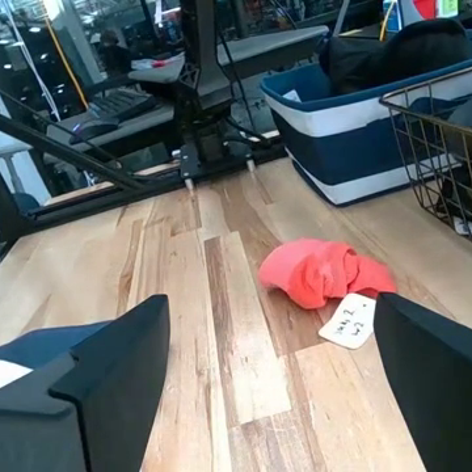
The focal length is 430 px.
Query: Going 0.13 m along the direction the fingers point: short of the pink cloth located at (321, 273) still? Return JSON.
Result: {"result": true}
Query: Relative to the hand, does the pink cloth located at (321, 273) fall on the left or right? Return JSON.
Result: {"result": "right"}
